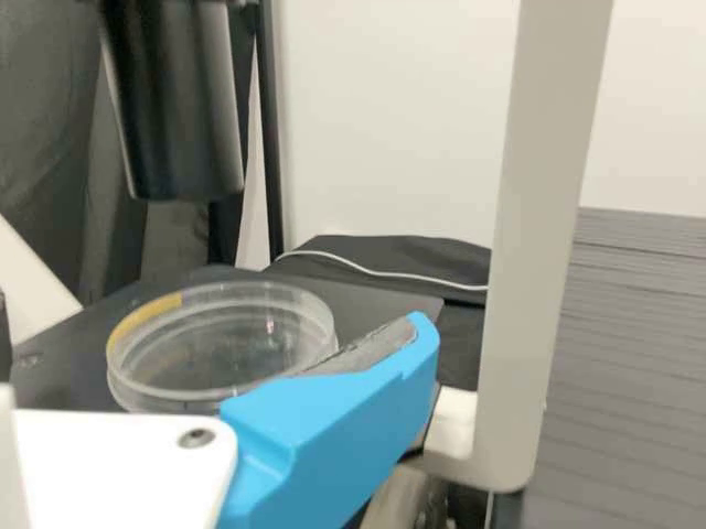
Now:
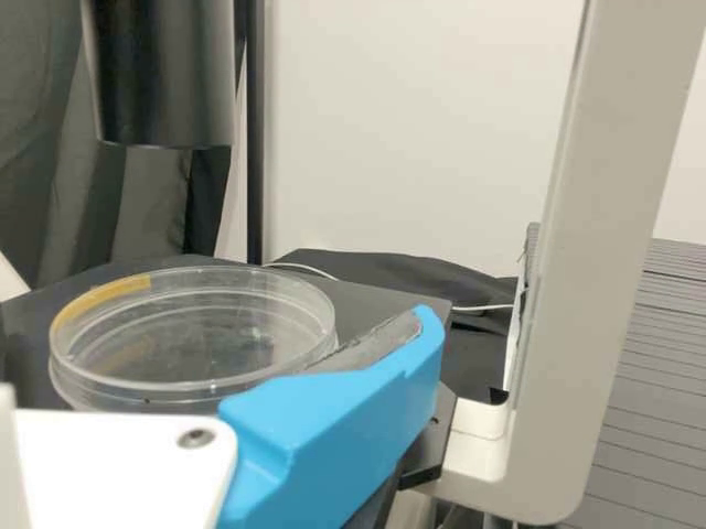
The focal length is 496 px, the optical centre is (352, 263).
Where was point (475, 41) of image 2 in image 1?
[478, 103]
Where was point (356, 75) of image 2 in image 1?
[369, 139]
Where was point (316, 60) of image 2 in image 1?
[331, 128]
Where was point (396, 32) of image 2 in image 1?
[404, 100]
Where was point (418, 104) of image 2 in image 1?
[428, 162]
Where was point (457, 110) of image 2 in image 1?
[465, 166]
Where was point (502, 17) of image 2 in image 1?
[501, 80]
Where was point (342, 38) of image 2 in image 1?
[355, 107]
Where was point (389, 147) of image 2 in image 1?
[404, 202]
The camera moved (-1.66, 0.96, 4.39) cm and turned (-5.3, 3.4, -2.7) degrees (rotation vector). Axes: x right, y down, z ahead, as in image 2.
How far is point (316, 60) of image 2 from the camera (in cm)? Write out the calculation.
In image 1: (331, 128)
Lens distortion: small
With the camera's turn undone = (331, 128) rotated by (5.3, -3.4, 2.7) degrees = (308, 75)
Parallax in y = 75 − 60 = 15 px
Pixels from centre = 75 − 263 = -188 px
Depth = (focal length × move down − pixels from centre × move ahead) ÷ parallax = (496 × 0.96 − (-188) × 4.39) ÷ 15 = (476.16 − (-825.32)) ÷ 15 = 1301.48 ÷ 15 = 86.8 cm
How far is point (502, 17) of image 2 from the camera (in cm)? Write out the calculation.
In image 1: (501, 80)
Lens distortion: small
With the camera's turn undone = (501, 80) rotated by (5.3, -3.4, 2.7) degrees = (484, 36)
Parallax in y = 36 − 17 = 19 px
Pixels from centre = 36 − 263 = -227 px
Depth = (focal length × move down − pixels from centre × move ahead) ÷ parallax = (496 × 0.96 − (-227) × 4.39) ÷ 19 = (476.16 − (-996.53)) ÷ 19 = 1472.69 ÷ 19 = 77.5 cm
